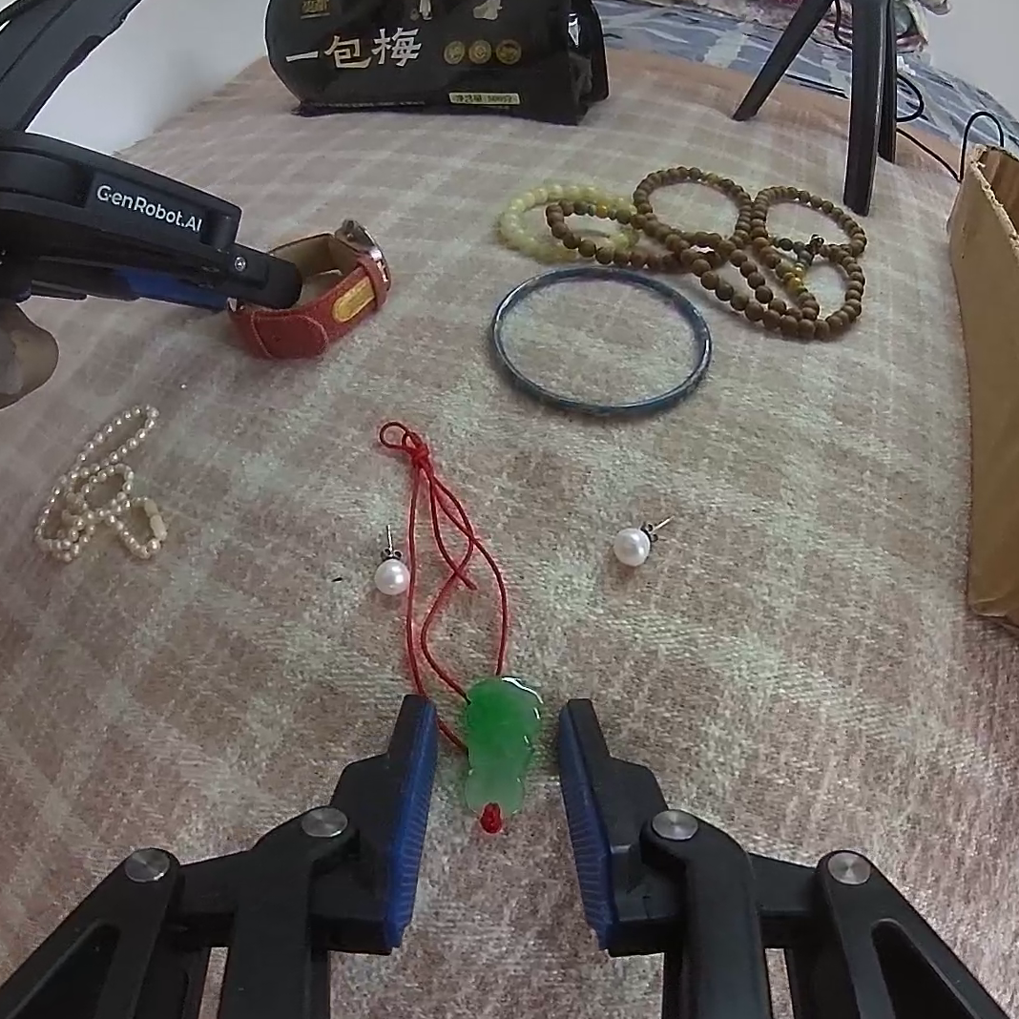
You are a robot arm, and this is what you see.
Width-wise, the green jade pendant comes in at 14 mm.
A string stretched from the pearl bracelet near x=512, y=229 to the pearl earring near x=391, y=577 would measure 154 mm.
